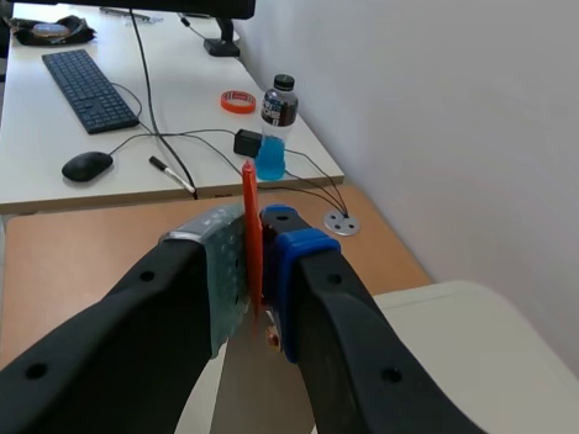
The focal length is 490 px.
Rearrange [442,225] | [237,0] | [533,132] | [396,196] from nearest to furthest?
[533,132] → [442,225] → [396,196] → [237,0]

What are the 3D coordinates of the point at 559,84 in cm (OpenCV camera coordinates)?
(34.5, -16.9, 60.0)

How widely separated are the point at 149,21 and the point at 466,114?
122.0 centimetres

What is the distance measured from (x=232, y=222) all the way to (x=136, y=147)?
97.7 cm

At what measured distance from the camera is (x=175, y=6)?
1.222 metres

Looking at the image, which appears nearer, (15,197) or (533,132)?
(533,132)

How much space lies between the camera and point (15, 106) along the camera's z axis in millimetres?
1072

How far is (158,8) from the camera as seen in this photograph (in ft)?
3.980

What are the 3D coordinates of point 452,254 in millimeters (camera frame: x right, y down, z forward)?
(280, 65, 824)

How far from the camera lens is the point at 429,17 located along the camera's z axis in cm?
80.2

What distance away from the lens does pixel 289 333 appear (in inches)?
4.24

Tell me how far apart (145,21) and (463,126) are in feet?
4.015

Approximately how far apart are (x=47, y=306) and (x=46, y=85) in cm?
68.4

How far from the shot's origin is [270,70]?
1.440 metres

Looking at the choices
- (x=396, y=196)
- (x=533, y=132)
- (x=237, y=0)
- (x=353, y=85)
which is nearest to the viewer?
(x=533, y=132)

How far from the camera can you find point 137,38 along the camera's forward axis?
1.426 meters

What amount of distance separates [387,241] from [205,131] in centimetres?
49.2

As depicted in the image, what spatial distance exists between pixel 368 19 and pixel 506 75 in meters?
0.377

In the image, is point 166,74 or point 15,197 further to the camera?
point 166,74

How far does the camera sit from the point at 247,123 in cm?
118.3

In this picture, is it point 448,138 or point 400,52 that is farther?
point 400,52

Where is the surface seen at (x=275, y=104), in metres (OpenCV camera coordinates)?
(-0.025, -0.214, 0.913)

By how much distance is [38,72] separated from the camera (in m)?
1.208
